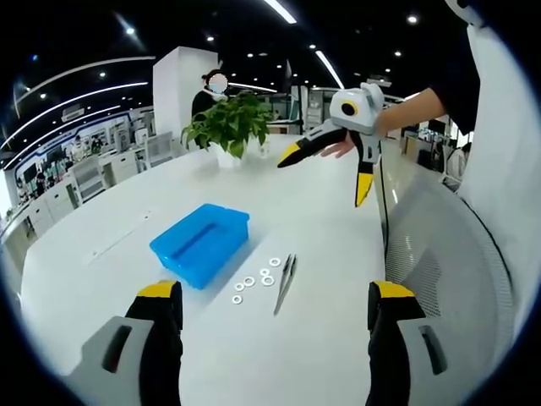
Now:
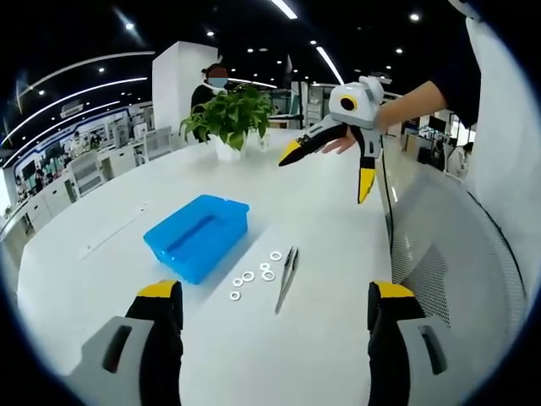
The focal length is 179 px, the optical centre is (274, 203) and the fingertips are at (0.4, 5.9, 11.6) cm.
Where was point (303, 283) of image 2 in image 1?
[302, 288]
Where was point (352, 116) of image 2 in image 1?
[352, 121]
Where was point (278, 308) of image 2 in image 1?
[277, 311]
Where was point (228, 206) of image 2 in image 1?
[229, 215]
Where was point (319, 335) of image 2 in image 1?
[316, 336]
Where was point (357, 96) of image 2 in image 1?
[358, 102]
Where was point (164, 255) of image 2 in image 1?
[169, 262]
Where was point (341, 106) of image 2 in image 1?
[342, 111]
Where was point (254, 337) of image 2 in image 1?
[255, 337]
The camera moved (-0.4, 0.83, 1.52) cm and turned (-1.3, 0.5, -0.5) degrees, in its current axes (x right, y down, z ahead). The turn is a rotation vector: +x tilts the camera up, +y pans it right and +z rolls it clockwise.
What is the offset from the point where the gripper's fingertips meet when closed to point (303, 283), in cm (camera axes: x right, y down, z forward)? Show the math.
Match in image 1: (302, 288)
Lens distortion: small
Corrected for the turn = (302, 288) rotated by (1.3, -0.5, 0.5) degrees = (299, 283)
Disparity in x = 299 − 303 = -4 px, too small to triangulate
Estimated depth ≈ 23.3 cm
Right of the camera ≈ 4.2 cm
Down from the camera ≈ 11.4 cm
From the fingertips = (right, down, depth) − fingertips = (4.2, 11.4, 23.3) − (0.4, 5.9, 11.6) = (3.8, 5.5, 11.7) cm
Between the fingers? no
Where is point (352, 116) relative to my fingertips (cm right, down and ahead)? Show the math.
Match in image 1: (352, 121)
Lens distortion: too large to triangulate
Estimated depth ≈ 23.4 cm
Right of the camera ≈ 12.2 cm
Down from the camera ≈ -13.5 cm
From the fingertips = (right, down, depth) − fingertips = (12.2, -13.5, 23.4) − (0.4, 5.9, 11.6) = (11.8, -19.4, 11.8) cm
Between the fingers? no
